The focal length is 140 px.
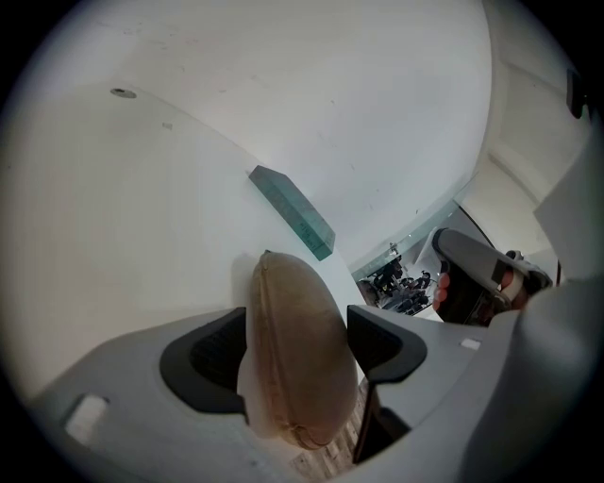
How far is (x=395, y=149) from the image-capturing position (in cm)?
55.9

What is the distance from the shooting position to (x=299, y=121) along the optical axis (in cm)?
37.9

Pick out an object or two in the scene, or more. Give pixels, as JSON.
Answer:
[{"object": "case", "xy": [293, 302]}]

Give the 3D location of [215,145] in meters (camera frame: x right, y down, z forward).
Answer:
(-0.206, -0.226, 0.277)

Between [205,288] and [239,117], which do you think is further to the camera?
[239,117]

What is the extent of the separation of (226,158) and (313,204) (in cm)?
47.8

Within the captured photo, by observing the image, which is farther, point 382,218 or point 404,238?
point 404,238

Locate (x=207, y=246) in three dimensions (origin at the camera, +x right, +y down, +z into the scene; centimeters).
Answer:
(-9.6, 0.8, 13.1)

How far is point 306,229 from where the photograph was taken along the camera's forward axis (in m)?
0.299

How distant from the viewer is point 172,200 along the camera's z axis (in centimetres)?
12.4

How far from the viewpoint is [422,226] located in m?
1.366

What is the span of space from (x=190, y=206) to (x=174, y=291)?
0.103m

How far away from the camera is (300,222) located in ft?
0.978

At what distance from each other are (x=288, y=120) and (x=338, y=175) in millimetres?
325

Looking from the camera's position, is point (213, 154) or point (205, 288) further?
point (213, 154)

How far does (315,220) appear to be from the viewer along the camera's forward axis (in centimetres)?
35.8

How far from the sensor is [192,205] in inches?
5.68

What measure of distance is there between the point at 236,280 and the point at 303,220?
195mm
